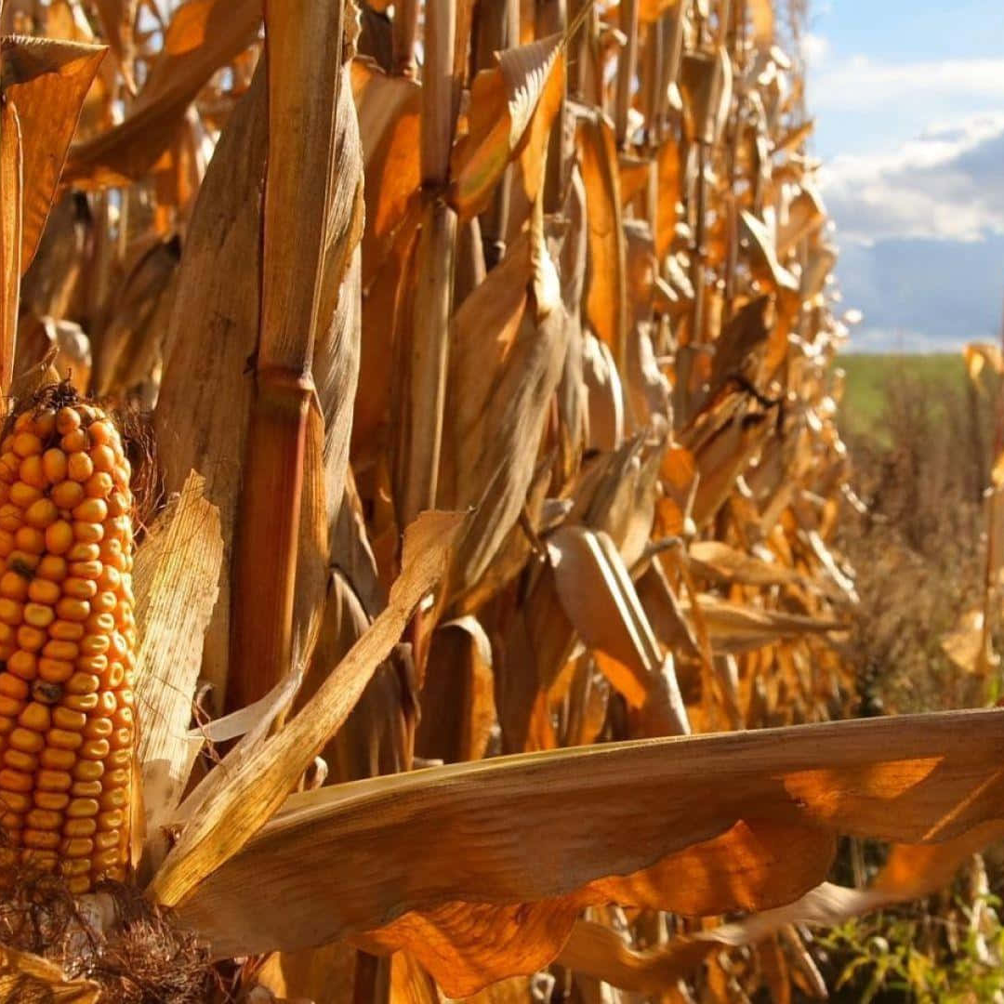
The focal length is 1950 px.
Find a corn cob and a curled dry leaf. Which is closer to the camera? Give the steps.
Corn cob: at (47, 658), depth ≈ 62.7 cm
Curled dry leaf: at (686, 821), depth ≈ 71.6 cm
Comparison: 62.7 < 71.6
Closer: corn cob
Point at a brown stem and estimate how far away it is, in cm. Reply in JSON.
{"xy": [267, 531], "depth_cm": 74.8}
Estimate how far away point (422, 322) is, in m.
0.92
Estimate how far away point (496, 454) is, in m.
1.01
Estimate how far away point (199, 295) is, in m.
0.79
